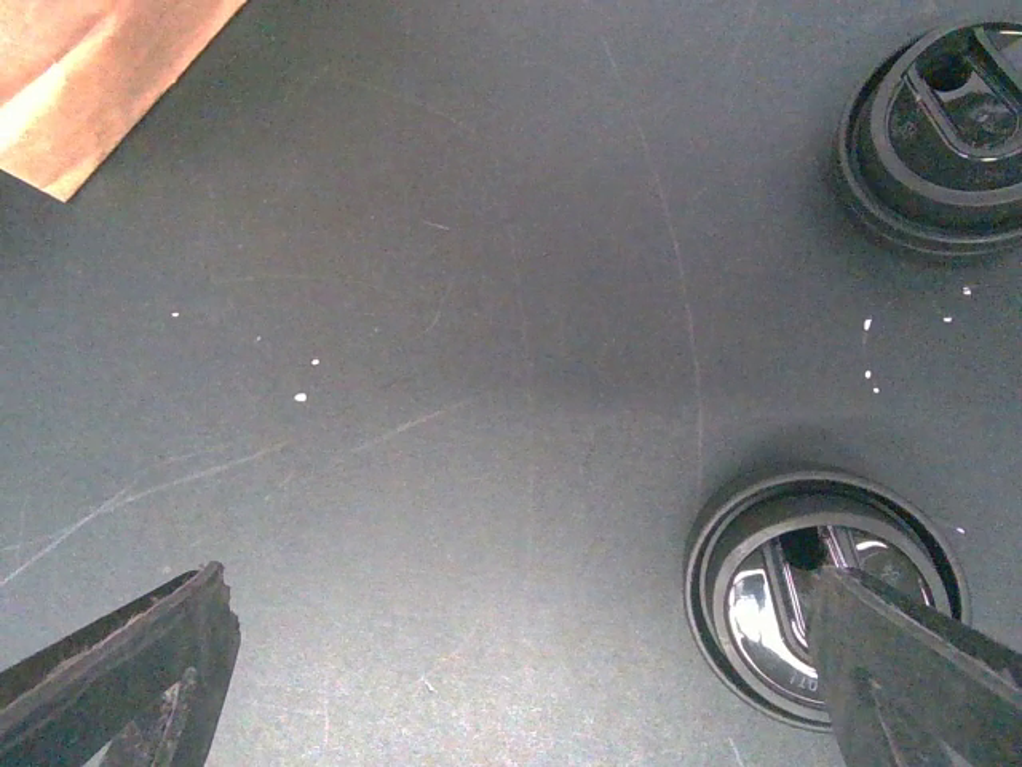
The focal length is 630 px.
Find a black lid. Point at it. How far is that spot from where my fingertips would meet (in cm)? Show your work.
Where the fingertips would meet: pixel (522, 603), depth: about 9.6 cm
Black lid: pixel (931, 131), depth: about 22.3 cm
Forward = object depth - fingertip depth = 22.3 - 9.6 = 12.7 cm
Right of the fingertips: about 15.2 cm
Down from the fingertips: about -12.5 cm
Total distance = sqrt(forward^2 + right^2 + down^2) = sqrt(12.7^2 + 15.2^2 + (-12.5)^2) = 23.4 cm
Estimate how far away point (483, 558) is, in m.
0.263
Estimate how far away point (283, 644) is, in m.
0.270
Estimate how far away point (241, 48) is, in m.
0.322
